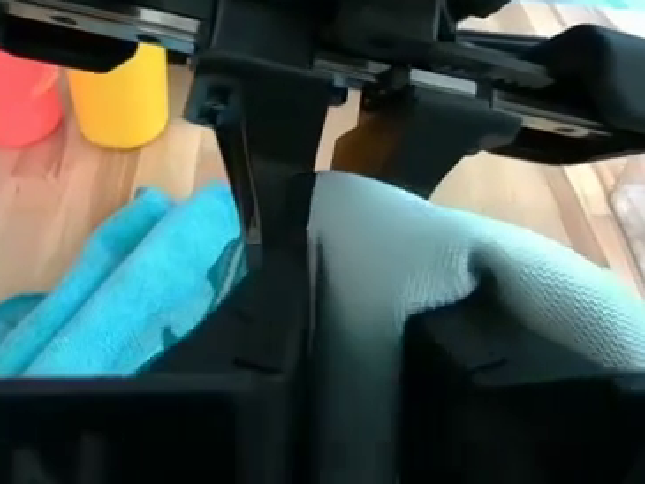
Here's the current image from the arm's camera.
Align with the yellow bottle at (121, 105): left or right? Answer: Left
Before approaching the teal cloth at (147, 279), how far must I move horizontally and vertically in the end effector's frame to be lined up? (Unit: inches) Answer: 3.5 inches left; 4.6 inches down
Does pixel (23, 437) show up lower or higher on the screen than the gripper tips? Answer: Lower
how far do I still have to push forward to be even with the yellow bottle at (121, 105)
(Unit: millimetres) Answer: About 311 millimetres
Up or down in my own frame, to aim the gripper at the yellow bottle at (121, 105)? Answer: Down
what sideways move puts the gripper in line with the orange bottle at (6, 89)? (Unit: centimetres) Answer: 20.8 centimetres left
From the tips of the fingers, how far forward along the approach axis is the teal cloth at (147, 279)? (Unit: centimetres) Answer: About 18.0 centimetres
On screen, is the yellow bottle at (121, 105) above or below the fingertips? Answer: Above
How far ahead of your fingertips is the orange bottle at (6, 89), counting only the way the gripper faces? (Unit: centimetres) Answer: About 29.5 centimetres
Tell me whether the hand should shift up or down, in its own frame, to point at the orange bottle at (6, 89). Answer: Down
